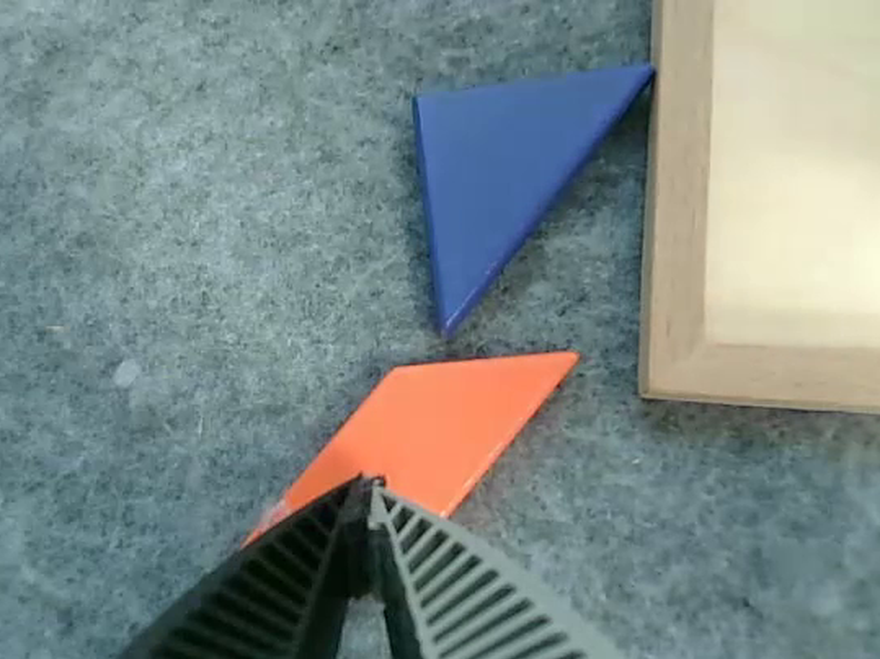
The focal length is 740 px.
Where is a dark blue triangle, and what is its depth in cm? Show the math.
Position in the image: (500, 173)
Endpoints: (416, 97), (552, 204)
Span in the image = sqrt((552 - 416)^2 + (204 - 97)^2) = 173 px
Actual span: about 3.4 cm
Distance from the camera = focal length * actual span / span in the image = 740 * 3.4 / 173 = 14.5 cm
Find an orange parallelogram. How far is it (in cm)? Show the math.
Position in the image: (436, 431)
Endpoints: (360, 403), (467, 494)
Span in the image = sqrt((467 - 360)^2 + (494 - 403)^2) = 140 px
Actual span: about 2.5 cm
Distance from the camera = focal length * actual span / span in the image = 740 * 2.5 / 140 = 13.2 cm
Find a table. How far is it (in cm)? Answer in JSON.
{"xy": [84, 247], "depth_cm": 15.4}
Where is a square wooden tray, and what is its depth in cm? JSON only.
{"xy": [675, 247], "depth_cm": 13.3}
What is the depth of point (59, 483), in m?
0.15
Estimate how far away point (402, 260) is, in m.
0.15
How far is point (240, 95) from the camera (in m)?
0.16
